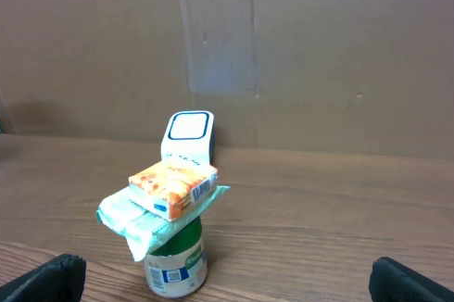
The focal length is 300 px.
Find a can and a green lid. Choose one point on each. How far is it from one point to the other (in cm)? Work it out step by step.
Can: at (176, 262), depth ≈ 29.0 cm
Green lid: at (186, 237), depth ≈ 28.9 cm
Difference in the image plane ≈ 2.6 cm
Depth difference = 29.0 - 28.9 = 0.1 cm
Straight-line distance = √(difference in the image plane² + depth difference²) = √(2.6² + 0.1²) = 2.6 cm
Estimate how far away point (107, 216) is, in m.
0.263
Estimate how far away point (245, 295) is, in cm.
30.9
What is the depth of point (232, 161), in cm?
60.3
